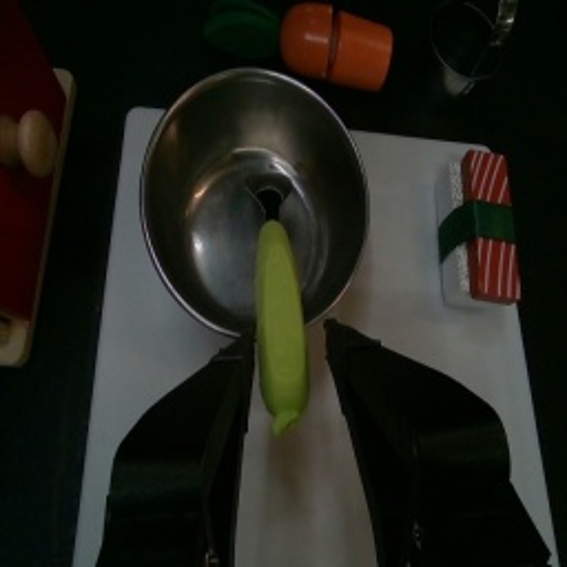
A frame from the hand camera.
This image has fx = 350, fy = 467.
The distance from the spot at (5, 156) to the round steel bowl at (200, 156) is 10 cm.
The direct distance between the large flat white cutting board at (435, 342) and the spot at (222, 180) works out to 16 cm.
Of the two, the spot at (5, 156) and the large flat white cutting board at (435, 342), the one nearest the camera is the spot at (5, 156).
